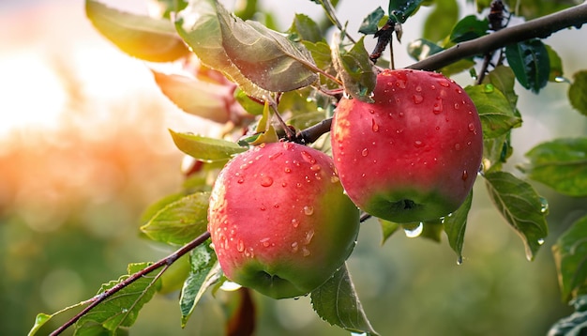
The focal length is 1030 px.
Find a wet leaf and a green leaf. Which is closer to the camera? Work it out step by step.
Wet leaf: at (519, 208), depth ≈ 58.7 cm
Green leaf: at (265, 54), depth ≈ 46.7 cm
Depths: 46.7 < 58.7
Answer: green leaf
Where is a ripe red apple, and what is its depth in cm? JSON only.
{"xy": [281, 220], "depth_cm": 47.8}
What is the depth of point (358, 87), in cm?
45.3
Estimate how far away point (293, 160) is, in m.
0.49
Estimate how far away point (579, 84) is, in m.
0.73
